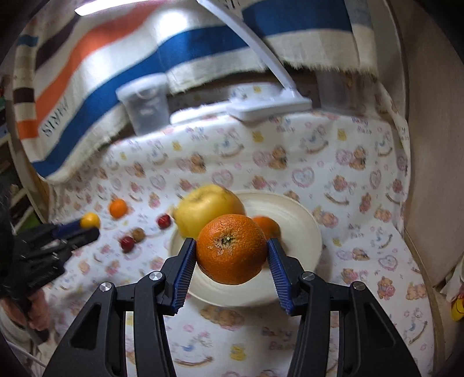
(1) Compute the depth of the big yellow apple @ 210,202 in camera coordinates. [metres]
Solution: It's roughly 0.198 metres from the lens.
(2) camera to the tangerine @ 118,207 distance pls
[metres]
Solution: Somewhere near 0.324 metres.
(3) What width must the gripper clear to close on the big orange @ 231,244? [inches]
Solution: Approximately 1.8 inches.
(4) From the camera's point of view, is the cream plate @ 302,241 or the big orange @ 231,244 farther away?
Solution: The farther one is the cream plate.
